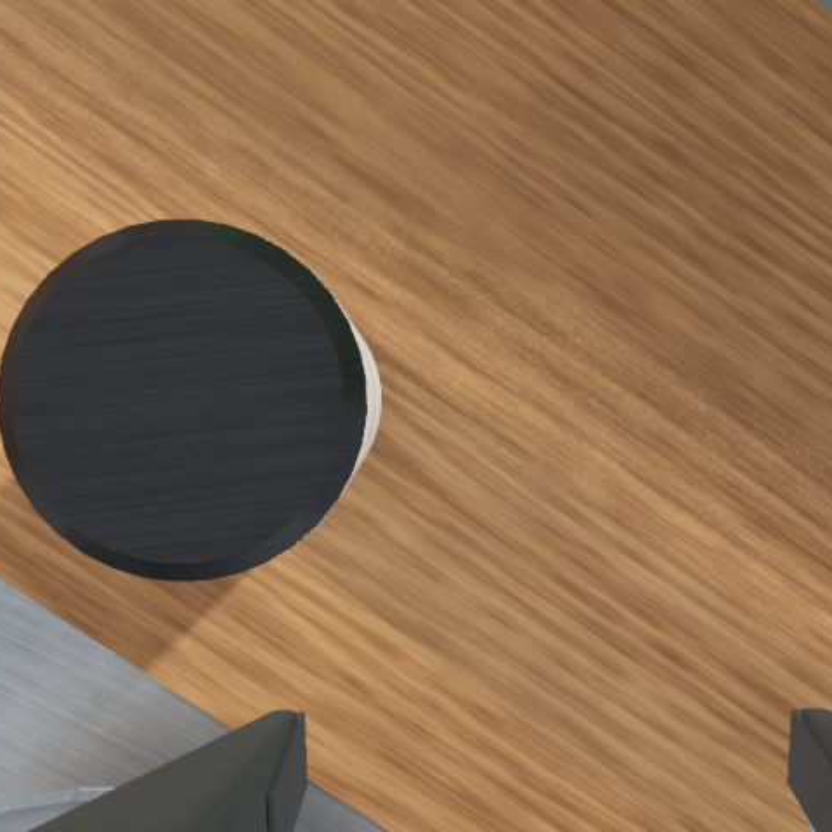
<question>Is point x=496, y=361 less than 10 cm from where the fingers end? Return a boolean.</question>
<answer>False</answer>
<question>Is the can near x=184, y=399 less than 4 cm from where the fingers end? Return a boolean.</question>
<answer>False</answer>
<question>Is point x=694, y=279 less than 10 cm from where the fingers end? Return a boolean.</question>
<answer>False</answer>
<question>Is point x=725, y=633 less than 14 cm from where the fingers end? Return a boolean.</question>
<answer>False</answer>
